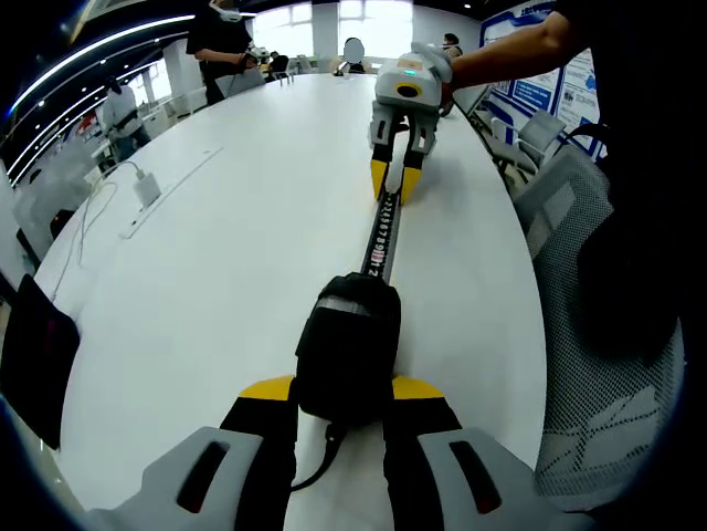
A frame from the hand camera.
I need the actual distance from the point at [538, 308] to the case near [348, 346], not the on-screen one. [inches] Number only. 9.7
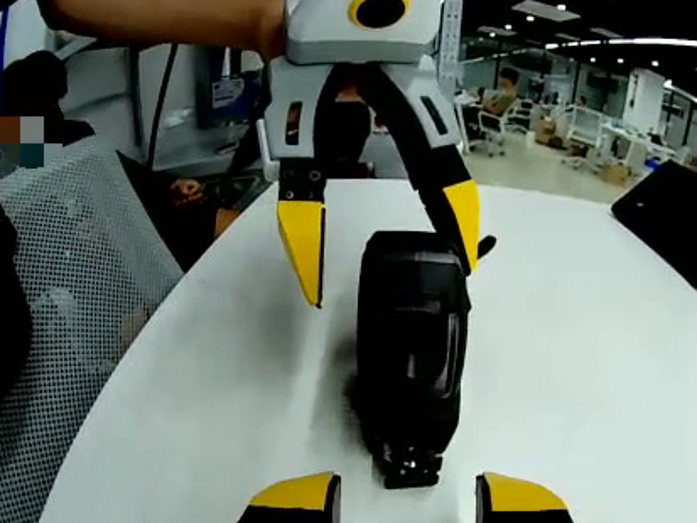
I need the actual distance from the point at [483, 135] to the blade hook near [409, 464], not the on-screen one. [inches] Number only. 178.5
